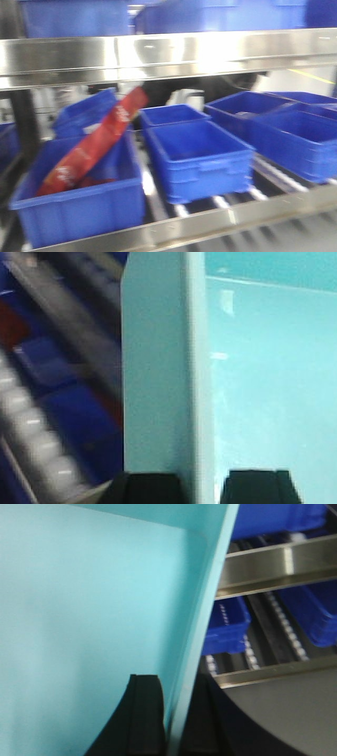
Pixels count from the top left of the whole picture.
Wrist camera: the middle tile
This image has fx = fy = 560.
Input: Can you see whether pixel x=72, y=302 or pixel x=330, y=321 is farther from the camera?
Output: pixel x=72, y=302
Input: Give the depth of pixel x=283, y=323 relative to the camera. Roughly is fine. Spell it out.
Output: two hundred fifty millimetres
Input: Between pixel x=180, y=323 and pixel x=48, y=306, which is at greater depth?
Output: pixel x=48, y=306
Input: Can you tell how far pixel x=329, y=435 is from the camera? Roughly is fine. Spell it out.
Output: two hundred twenty-eight millimetres
